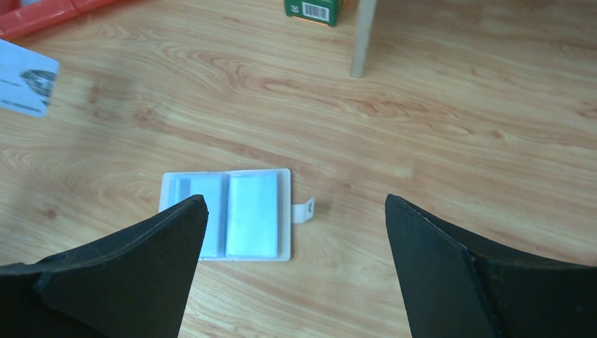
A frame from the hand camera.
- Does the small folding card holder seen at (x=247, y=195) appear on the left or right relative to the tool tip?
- left
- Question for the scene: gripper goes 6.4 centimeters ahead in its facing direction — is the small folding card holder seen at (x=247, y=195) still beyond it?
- yes
